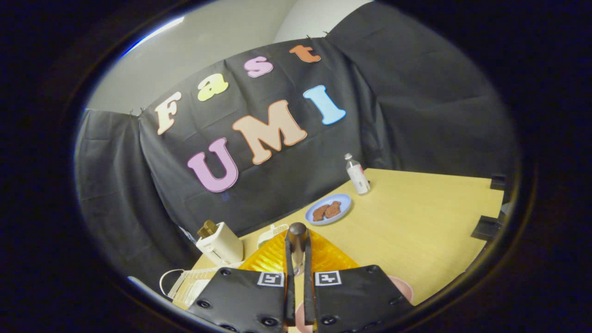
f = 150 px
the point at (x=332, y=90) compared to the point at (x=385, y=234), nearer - The point at (x=385, y=234).
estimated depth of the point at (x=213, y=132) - 815 mm.
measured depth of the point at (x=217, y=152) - 828 mm.
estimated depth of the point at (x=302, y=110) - 898 mm.
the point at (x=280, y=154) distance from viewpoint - 897 mm.
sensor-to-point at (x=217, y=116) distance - 809 mm.
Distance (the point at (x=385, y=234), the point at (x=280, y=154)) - 739 mm.
